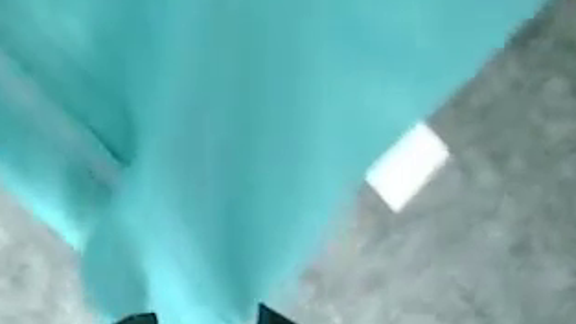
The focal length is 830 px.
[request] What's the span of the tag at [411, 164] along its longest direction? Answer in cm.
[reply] 1.6 cm
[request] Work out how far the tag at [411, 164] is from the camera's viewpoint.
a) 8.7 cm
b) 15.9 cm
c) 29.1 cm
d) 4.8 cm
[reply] b)
